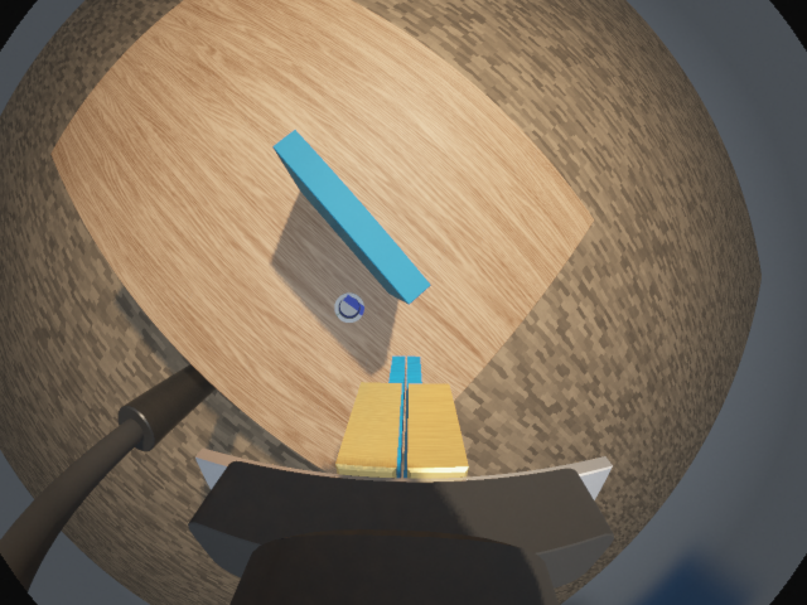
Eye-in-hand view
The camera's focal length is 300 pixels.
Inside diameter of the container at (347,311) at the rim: 2.8 centimetres
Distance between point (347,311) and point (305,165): 20.6 centimetres
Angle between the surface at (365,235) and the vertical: 90 deg
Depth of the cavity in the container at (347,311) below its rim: 1.9 centimetres
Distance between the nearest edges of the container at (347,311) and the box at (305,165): 3.1 centimetres
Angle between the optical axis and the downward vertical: 11 deg
